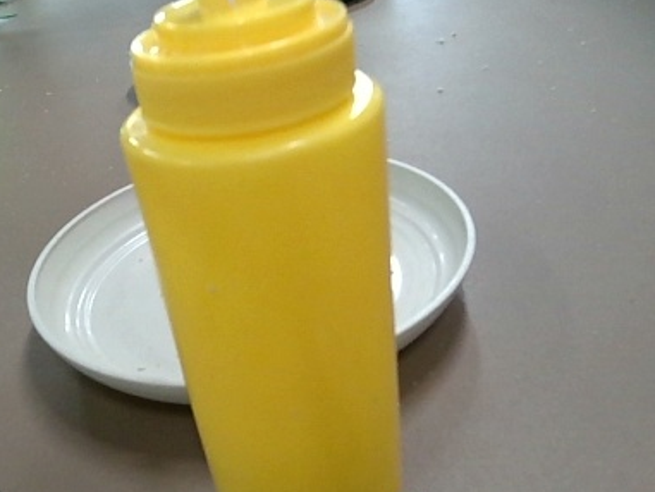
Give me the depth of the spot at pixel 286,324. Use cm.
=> 11.5
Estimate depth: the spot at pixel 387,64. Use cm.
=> 59.7
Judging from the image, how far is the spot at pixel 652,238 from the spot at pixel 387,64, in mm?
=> 330
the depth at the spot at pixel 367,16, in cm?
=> 76.4
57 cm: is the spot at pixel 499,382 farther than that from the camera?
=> no
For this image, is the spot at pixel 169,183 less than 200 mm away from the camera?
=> yes
